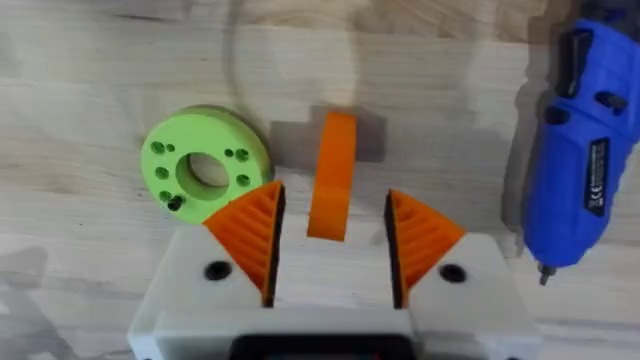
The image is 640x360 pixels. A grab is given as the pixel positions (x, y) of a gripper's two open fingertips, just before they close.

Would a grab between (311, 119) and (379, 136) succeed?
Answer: No

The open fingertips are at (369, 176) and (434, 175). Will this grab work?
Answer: No

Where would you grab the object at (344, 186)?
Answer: [[296, 171], [371, 183]]

